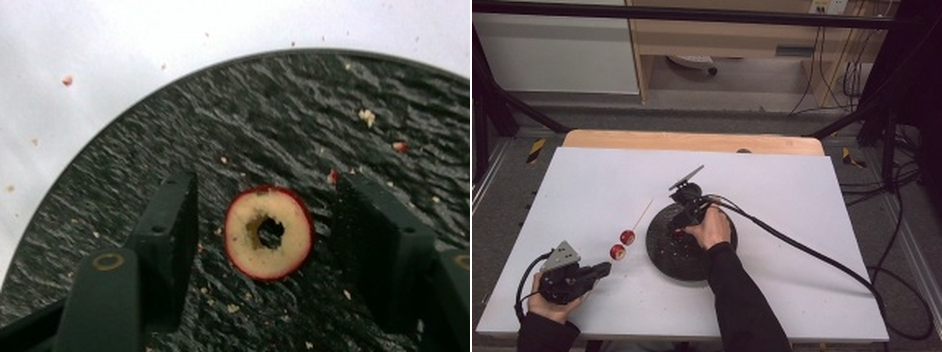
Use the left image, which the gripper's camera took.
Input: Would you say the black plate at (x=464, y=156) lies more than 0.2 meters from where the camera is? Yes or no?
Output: No.
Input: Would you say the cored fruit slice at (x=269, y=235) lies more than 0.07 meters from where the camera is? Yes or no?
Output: Yes.
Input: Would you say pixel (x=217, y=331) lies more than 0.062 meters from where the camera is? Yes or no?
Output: Yes.
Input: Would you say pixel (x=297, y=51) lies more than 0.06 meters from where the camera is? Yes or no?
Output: Yes.
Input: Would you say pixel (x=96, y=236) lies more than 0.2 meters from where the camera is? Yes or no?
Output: No.
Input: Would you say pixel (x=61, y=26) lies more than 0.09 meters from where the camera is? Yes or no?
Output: Yes.
